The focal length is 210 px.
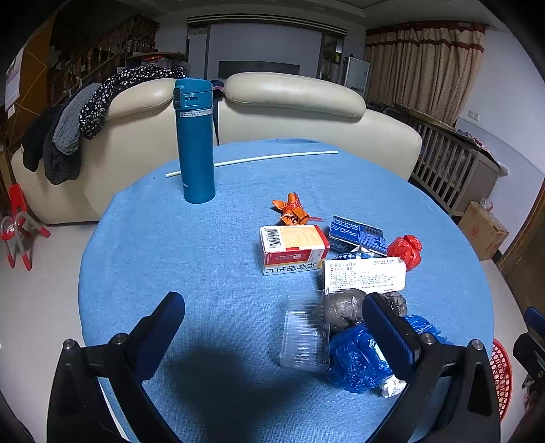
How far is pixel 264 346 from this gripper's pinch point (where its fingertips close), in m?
0.104

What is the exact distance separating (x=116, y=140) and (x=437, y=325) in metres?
1.092

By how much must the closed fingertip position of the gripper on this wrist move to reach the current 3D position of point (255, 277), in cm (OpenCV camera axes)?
(-2.1, 2.1, 13.0)

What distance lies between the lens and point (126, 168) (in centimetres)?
70.7

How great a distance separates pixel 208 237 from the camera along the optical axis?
1.005 feet

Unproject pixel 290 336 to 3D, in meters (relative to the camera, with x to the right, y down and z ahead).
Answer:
(0.019, 0.111, 0.205)

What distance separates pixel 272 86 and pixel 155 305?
0.679 m

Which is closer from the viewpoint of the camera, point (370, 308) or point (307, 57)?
point (370, 308)

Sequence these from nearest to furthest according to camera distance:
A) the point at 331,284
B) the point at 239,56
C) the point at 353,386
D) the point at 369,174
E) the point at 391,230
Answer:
the point at 353,386 → the point at 331,284 → the point at 391,230 → the point at 369,174 → the point at 239,56

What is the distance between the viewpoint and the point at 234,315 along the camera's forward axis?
21.9cm

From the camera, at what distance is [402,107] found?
1.680 m

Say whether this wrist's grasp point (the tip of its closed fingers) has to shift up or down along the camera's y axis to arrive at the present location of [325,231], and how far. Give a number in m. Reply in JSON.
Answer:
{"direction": "up", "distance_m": 0.039}

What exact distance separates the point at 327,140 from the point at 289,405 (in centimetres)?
78.1

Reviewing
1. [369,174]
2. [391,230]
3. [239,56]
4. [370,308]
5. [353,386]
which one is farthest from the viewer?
[239,56]

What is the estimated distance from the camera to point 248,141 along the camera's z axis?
70.1 centimetres

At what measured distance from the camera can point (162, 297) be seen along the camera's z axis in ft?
0.723

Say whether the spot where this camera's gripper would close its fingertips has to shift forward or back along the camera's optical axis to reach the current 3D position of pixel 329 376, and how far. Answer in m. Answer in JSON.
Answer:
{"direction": "forward", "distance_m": 0.021}

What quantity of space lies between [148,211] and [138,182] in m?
0.142

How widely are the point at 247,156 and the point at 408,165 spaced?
727 mm

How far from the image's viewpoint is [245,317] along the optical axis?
0.218 m

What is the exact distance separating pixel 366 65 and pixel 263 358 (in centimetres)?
494.9

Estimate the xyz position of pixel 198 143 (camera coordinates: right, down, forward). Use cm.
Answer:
(-12.0, -14.7, 30.5)

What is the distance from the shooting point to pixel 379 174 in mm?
585

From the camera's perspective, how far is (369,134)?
0.685 meters

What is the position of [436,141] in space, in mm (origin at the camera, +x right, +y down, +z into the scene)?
(1624, -908, 1442)

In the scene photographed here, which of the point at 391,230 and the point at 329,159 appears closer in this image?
the point at 391,230

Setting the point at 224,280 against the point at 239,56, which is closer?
the point at 224,280
